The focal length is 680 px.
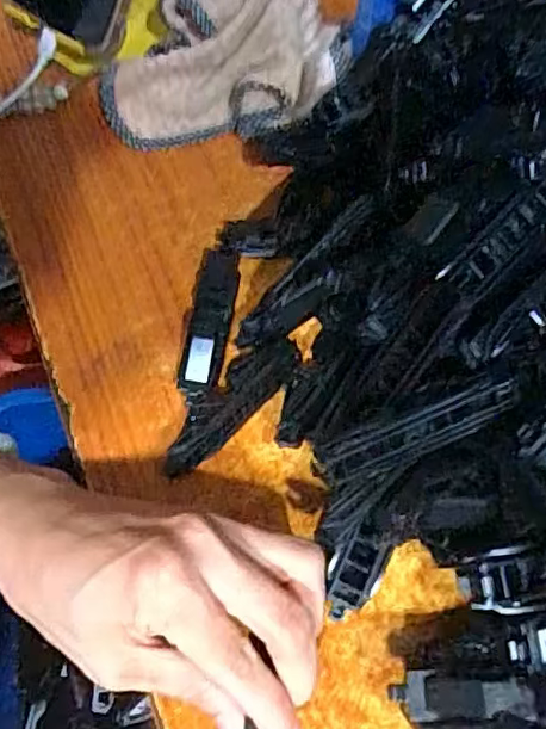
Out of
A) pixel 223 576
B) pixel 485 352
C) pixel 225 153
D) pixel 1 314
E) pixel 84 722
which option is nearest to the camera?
pixel 223 576

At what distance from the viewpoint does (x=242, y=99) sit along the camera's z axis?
366 millimetres

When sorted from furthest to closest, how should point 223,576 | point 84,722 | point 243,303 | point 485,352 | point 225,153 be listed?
point 84,722
point 225,153
point 243,303
point 485,352
point 223,576

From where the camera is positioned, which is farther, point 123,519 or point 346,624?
point 346,624

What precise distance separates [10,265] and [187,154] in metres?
0.40

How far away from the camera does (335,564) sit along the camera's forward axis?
0.910 ft

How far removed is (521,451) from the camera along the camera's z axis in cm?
24.9

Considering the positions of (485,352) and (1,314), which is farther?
(1,314)

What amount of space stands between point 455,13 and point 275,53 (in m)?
0.09

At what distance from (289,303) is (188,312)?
0.06 m

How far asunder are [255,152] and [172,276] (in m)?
0.09

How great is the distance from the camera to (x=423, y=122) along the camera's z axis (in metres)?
0.30

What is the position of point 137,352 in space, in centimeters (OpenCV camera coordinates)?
(-6.6, -0.6, 32.5)

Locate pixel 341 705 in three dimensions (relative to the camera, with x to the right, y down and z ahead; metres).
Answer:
(0.025, 0.128, 0.269)

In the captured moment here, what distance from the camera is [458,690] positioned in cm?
24.3

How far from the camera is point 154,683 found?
0.24 metres

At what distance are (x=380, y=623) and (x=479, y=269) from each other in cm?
14.7

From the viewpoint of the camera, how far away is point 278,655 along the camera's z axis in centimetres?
23.5

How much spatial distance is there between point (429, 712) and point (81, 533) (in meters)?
0.13

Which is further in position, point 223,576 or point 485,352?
point 485,352

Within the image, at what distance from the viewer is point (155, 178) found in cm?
36.7

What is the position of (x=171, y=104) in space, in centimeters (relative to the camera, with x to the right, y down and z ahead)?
(-5.8, -14.9, 37.7)

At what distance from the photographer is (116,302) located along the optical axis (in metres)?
0.34
